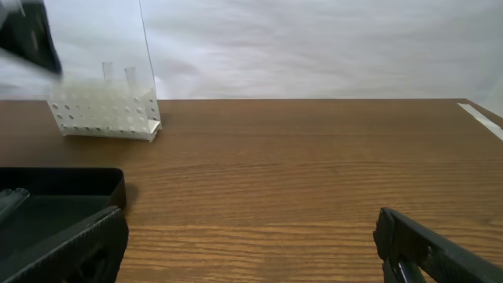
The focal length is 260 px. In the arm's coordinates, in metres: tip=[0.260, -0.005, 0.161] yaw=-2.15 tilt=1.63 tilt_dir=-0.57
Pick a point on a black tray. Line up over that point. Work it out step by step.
Black tray: pixel (72, 192)
Going straight down, the gripper lands: below the image
Offset right in the image: about -0.249 m
Offset up in the image: about 0.169 m
Image right, in the arm's axes = (cos(yaw), sin(yaw)) = (cos(-2.15), sin(-2.15)) = (-0.547, -0.837)
Image up, in the arm's axes = (-sin(yaw), cos(yaw)) = (0.837, -0.547)
Move = offset right * image right + offset up * image up = -0.249 * (-0.547, -0.837) + 0.169 * (0.837, -0.547) = (0.278, 0.116) m
New position = tip + move = (0.260, -0.005) + (0.278, 0.116) = (0.538, 0.111) m
Length of the move = sqrt(0.278^2 + 0.116^2) = 0.301 m
Lined up to begin with (within 0.02 m)? 0.301 >= 0.02, so no
